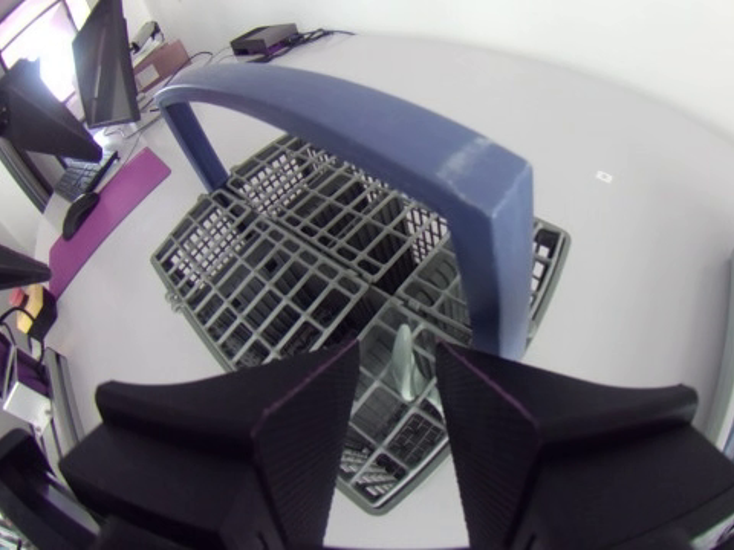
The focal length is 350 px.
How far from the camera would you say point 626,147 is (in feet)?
1.05

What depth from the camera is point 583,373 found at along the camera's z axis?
0.21m

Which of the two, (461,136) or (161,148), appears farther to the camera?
(161,148)

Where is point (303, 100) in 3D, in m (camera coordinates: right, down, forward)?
(-0.015, -0.040, 0.072)

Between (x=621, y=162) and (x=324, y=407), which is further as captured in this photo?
(x=621, y=162)

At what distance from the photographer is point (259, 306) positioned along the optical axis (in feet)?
0.54

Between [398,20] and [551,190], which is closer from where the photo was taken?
[551,190]

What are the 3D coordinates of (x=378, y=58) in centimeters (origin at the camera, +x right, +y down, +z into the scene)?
(1.4, -42.8, 59.5)

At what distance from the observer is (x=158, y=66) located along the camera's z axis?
1525 mm

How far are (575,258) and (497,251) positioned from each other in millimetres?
256

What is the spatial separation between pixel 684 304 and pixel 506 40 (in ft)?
1.81

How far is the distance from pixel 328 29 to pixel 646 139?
0.85 m

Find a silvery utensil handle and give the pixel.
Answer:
[404, 362]

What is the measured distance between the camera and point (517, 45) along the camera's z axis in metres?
0.49

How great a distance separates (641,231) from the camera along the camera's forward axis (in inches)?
10.10

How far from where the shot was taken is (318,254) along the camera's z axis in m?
0.17

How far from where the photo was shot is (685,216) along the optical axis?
24.8 centimetres

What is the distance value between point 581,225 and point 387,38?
0.65 m
